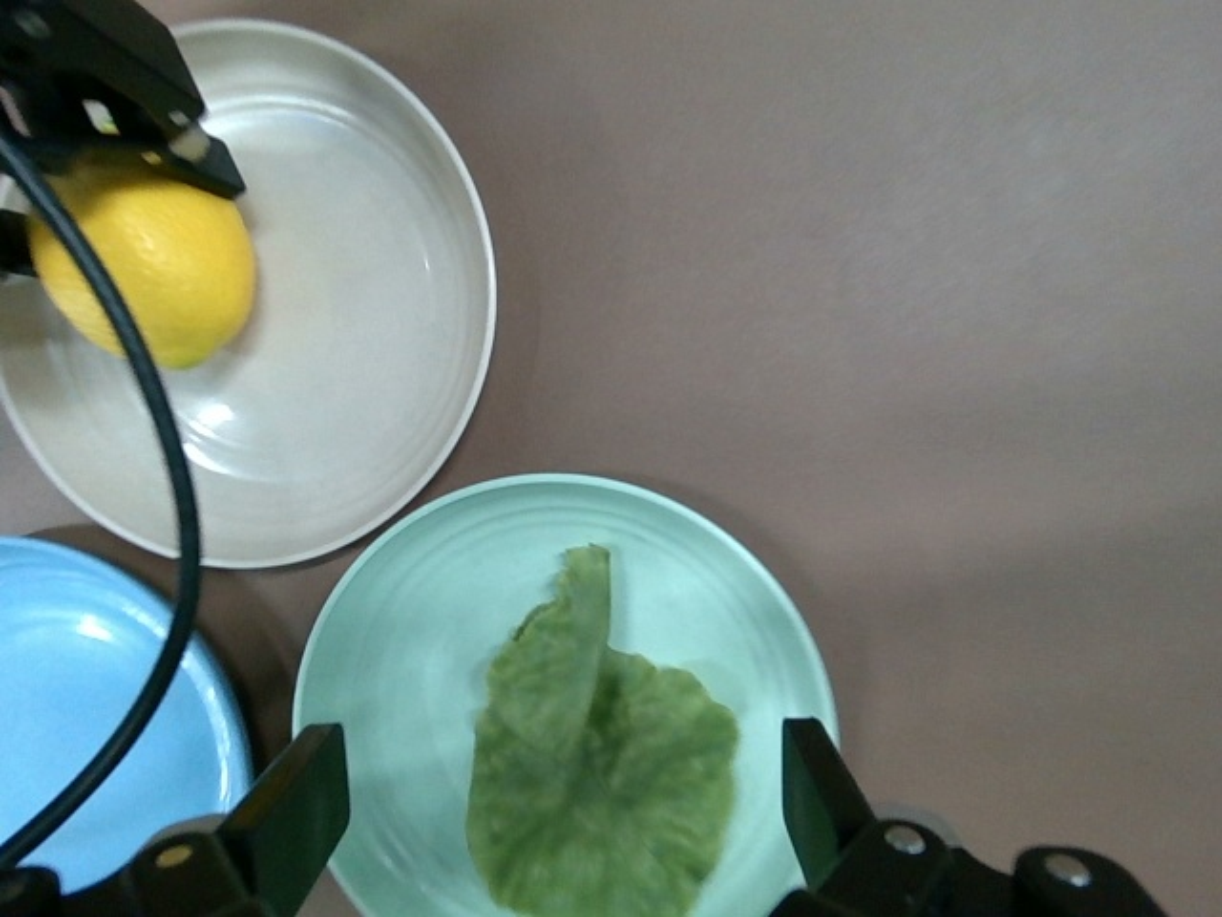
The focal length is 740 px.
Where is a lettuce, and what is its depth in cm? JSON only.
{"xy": [600, 770], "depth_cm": 27.4}
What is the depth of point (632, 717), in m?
0.27
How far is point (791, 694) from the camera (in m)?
0.27
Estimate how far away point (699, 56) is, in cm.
27.3
